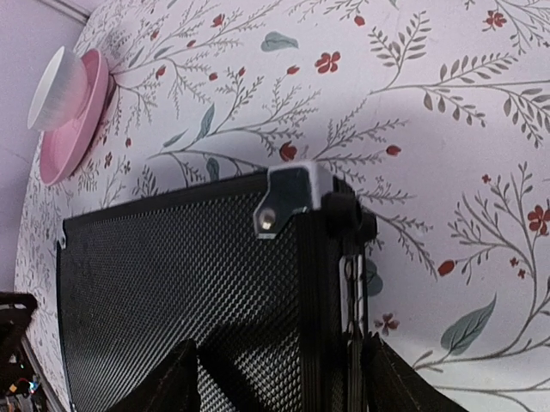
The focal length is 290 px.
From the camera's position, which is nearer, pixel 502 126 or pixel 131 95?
pixel 502 126

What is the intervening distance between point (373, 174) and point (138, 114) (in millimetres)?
224

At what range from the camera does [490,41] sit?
0.112m

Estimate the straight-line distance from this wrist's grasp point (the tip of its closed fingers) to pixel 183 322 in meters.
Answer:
0.038

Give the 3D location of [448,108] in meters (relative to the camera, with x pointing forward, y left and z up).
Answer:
(0.122, -0.085, 0.047)

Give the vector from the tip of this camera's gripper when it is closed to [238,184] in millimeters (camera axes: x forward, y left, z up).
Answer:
(5, 14, 59)

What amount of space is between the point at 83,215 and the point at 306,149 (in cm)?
14.1

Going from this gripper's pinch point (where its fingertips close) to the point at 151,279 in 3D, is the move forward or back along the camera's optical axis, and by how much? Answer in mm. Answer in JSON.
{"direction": "forward", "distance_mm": 19}

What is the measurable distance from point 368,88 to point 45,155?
0.452m

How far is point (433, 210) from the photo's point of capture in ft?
0.396

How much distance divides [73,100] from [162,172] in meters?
0.210

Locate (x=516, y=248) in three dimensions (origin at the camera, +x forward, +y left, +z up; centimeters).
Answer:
(9.8, -10.6, -1.9)

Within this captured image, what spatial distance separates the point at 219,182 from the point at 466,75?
0.132 m

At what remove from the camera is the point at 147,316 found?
0.364 feet

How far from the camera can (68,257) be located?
16.1 centimetres

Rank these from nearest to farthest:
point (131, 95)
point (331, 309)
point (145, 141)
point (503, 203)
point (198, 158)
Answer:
1. point (331, 309)
2. point (503, 203)
3. point (198, 158)
4. point (145, 141)
5. point (131, 95)

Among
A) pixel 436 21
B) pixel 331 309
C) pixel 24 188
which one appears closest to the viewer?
pixel 331 309

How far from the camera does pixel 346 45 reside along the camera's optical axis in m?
0.155

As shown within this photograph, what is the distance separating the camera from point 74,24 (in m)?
0.487

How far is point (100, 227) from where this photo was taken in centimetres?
14.1

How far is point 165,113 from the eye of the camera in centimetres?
22.8

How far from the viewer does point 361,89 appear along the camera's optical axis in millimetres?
146

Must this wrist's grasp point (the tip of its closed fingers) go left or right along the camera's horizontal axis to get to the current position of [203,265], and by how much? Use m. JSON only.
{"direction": "left", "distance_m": 0.027}

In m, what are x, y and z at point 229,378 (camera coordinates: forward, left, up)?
(0.086, 0.016, -0.059)

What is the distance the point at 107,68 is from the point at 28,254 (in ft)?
1.229

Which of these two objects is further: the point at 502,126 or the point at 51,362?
the point at 51,362

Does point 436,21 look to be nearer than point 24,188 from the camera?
Yes
